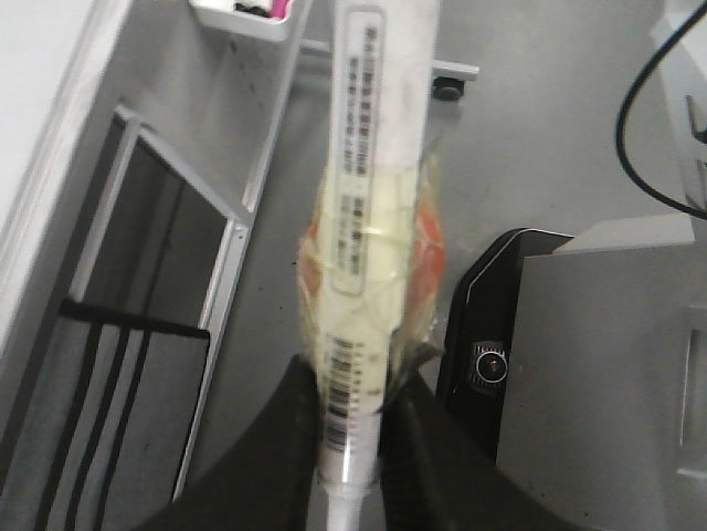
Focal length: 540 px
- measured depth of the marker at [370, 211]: 85 mm.
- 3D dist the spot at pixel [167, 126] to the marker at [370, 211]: 399 mm.
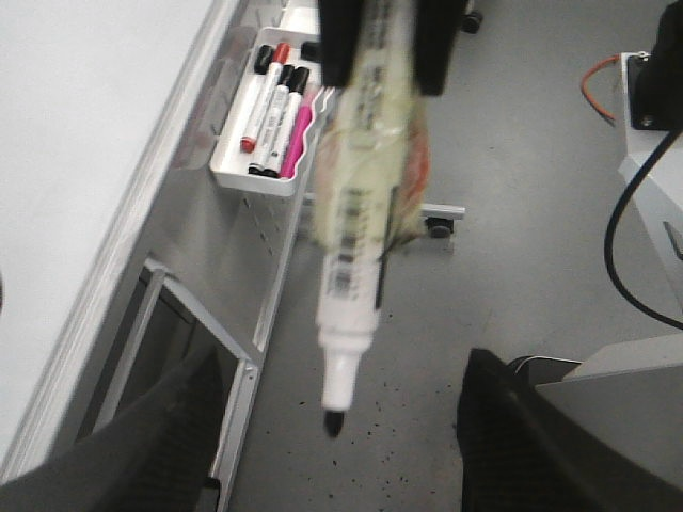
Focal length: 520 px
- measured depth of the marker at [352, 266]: 116 mm.
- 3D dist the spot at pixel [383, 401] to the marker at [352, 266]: 977 mm.
